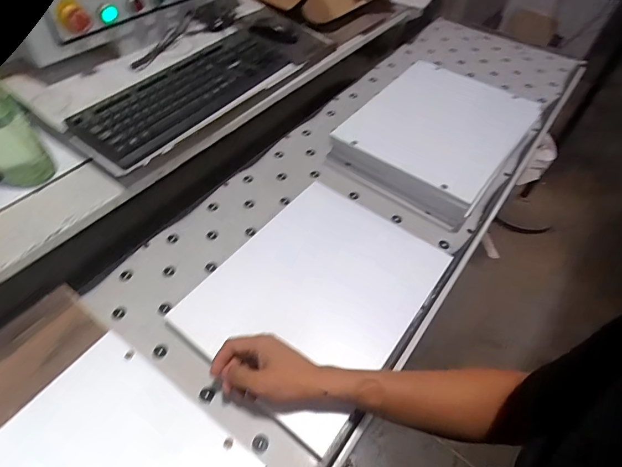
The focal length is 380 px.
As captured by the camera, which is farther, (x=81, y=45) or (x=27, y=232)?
(x=81, y=45)

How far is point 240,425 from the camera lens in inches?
19.94

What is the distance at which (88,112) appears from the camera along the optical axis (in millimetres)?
613

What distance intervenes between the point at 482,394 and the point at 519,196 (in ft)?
5.130

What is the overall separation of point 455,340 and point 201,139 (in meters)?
1.294

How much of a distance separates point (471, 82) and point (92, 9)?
76.3 cm

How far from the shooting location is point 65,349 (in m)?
0.559

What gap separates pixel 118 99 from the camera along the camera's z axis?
642 millimetres

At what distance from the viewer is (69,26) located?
24.19 inches

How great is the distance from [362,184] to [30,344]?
0.627 m

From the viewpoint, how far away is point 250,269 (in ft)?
2.253

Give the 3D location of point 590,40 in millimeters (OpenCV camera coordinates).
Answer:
(1002, -693, 1361)

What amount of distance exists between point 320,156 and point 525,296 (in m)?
1.406

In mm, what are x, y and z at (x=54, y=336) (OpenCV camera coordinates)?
(-384, 154, 569)

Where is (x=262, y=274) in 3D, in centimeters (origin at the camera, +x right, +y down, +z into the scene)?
(-9.0, 7.7, 70.6)

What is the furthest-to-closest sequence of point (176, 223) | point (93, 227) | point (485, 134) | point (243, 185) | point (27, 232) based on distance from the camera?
point (485, 134) → point (243, 185) → point (176, 223) → point (93, 227) → point (27, 232)

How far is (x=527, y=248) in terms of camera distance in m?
1.845

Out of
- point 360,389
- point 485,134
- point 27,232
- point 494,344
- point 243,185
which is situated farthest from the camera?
point 494,344

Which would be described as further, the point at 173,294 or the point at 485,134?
the point at 485,134

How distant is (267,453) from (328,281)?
330 mm

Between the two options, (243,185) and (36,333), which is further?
(243,185)

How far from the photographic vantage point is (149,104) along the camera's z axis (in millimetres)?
640

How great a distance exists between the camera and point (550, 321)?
5.700ft
